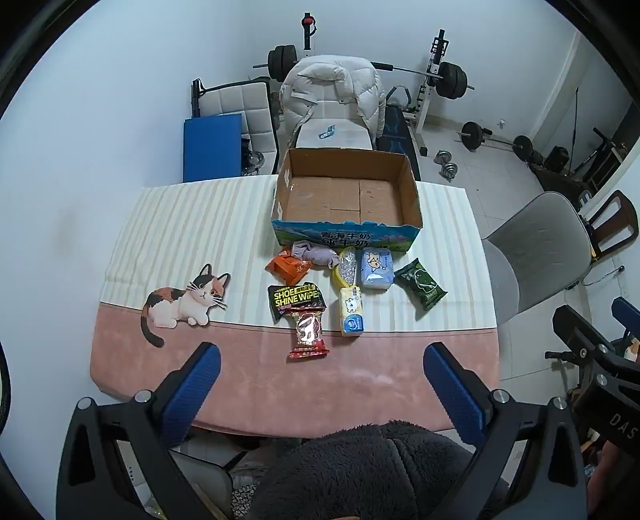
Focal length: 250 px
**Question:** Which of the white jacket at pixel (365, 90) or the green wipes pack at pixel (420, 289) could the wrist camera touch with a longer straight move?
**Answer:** the white jacket

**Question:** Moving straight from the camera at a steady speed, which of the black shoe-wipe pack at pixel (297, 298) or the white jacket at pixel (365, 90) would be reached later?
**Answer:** the white jacket

